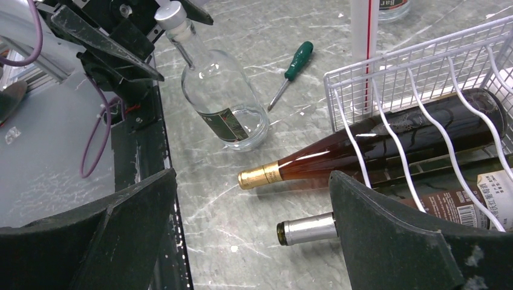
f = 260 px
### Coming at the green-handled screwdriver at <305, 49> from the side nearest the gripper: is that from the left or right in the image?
Left.

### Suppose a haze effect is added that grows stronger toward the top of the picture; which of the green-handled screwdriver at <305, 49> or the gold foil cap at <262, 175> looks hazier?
The green-handled screwdriver.

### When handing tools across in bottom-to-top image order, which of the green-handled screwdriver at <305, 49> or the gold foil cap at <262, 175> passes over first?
The gold foil cap.

